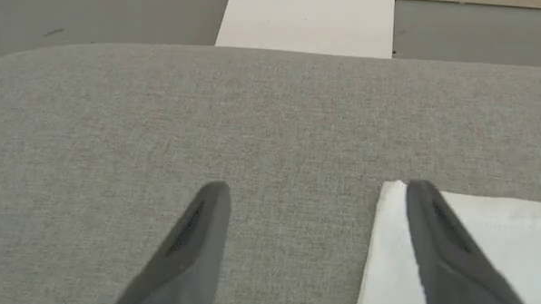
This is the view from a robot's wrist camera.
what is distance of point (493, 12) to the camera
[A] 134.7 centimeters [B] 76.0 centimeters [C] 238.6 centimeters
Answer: [B] 76.0 centimeters
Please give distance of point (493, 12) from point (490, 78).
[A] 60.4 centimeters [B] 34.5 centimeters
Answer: [A] 60.4 centimeters
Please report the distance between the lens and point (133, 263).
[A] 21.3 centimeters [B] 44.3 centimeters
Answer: [A] 21.3 centimeters
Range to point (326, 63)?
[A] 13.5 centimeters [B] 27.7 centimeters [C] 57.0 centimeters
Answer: [B] 27.7 centimeters
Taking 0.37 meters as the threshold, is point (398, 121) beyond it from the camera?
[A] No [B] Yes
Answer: [A] No
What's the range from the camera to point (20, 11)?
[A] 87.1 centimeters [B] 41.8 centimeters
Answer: [A] 87.1 centimeters
